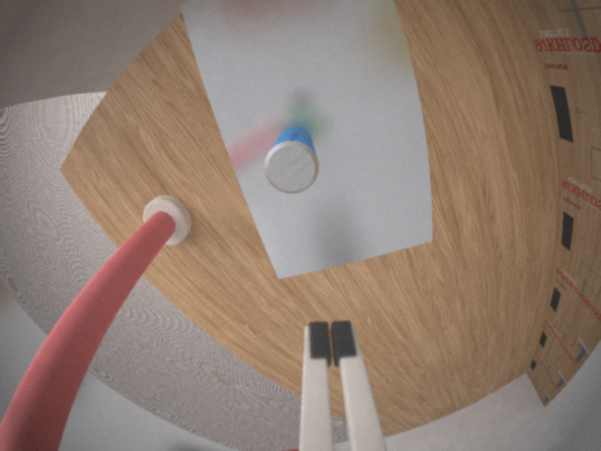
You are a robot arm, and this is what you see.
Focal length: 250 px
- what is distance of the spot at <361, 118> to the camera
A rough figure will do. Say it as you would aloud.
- three hundred thirty-two millimetres
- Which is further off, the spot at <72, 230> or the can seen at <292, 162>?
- the spot at <72, 230>
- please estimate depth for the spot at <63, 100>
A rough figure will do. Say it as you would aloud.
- eight hundred sixty-six millimetres
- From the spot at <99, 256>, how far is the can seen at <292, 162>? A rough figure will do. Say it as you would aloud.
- one thousand eight hundred thirty-five millimetres
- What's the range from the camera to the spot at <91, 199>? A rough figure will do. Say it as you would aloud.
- three hundred eighty-nine millimetres
